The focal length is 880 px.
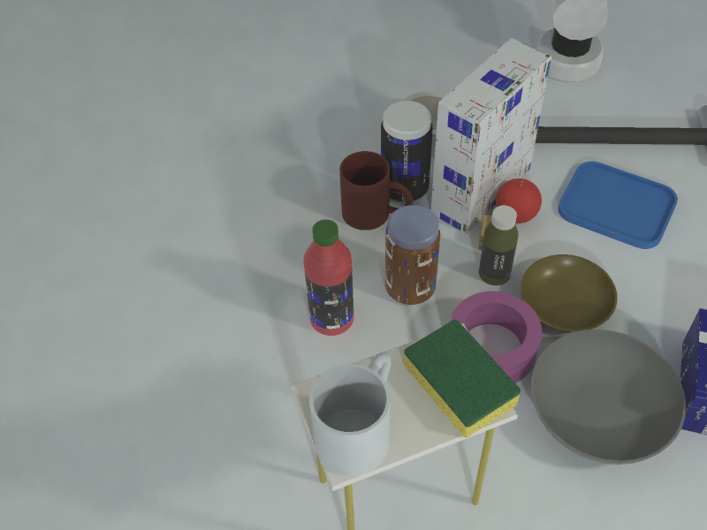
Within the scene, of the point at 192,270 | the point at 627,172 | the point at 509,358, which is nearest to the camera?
the point at 509,358

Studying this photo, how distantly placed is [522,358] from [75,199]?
0.691 metres

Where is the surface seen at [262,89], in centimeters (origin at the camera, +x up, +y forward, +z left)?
(28.7, 143.0, 14.9)

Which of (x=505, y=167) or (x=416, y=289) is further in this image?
(x=505, y=167)

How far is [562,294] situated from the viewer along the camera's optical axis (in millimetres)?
1159

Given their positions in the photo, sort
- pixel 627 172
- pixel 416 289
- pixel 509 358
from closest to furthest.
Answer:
pixel 509 358 < pixel 416 289 < pixel 627 172

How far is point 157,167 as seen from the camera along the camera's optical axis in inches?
52.24

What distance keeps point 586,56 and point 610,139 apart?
173 mm

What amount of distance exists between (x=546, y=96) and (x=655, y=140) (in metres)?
0.188

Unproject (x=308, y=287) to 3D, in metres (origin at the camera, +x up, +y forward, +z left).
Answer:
(-0.028, 1.072, 0.055)

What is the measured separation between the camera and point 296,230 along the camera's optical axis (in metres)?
1.244

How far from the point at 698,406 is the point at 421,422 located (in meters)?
0.372

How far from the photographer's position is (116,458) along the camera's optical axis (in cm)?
103.4

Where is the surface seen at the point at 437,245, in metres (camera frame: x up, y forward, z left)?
(0.025, 1.083, -0.104)

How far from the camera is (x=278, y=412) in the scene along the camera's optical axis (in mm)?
1067

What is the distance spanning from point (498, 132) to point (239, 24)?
617 millimetres

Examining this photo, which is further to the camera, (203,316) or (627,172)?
(627,172)

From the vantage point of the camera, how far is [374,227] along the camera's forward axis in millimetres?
1239

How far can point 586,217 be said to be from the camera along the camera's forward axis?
1.241 metres

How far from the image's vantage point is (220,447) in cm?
104.0

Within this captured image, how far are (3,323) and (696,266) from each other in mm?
931

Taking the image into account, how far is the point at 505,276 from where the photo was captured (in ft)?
3.825
